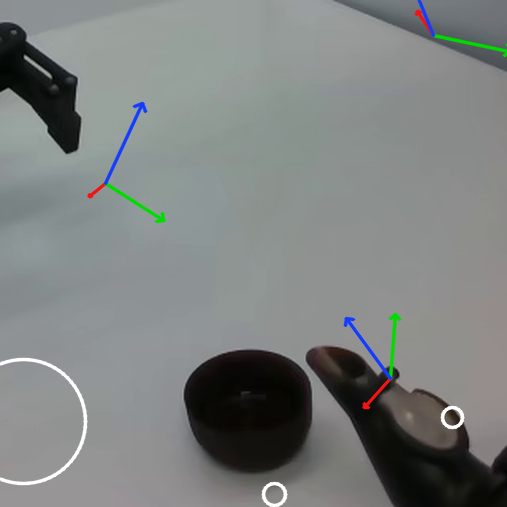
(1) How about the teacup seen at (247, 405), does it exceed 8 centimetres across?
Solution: no
